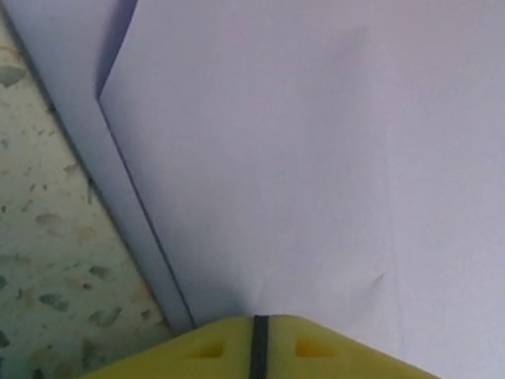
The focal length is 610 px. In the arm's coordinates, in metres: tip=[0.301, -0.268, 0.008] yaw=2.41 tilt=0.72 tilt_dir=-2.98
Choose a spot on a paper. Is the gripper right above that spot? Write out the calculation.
Paper: pixel (319, 146)
Where the gripper would land: (250, 346)
Error right in the image: about 0.012 m
Error up in the image: about 0.032 m
Image right, in the arm's axes = (cos(yaw), sin(yaw)) = (cos(2.41), sin(2.41)) = (-0.744, 0.668)
Image up, in the arm's axes = (-sin(yaw), cos(yaw)) = (-0.668, -0.744)
Move = error right * image right + error up * image up = 0.012 * (-0.744, 0.668) + 0.032 * (-0.668, -0.744) = (-0.030, -0.016) m
Goal = tip + move = (0.301, -0.268) + (-0.030, -0.016) = (0.271, -0.284) m
Distance to move = sqrt((-0.030)^2 + (-0.016)^2) = 0.034 m
Lined up (within 0.02 m)? 0.034 >= 0.02, so no
